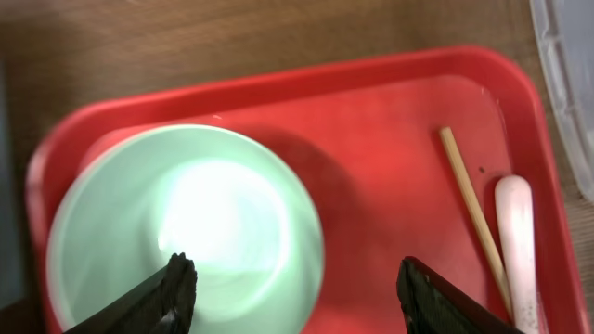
<question>Should the hand be moved left or right to match up with the red tray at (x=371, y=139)?</question>
<answer>right</answer>
<question>Need the left-right offset of the pale green bowl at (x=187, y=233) wrt the fingertips. In millimetres, please.</question>
<answer>65 millimetres to the left</answer>
<question>How far to go forward till I'm level with the pale green bowl? In millimetres, please.</question>
<answer>71 millimetres</answer>
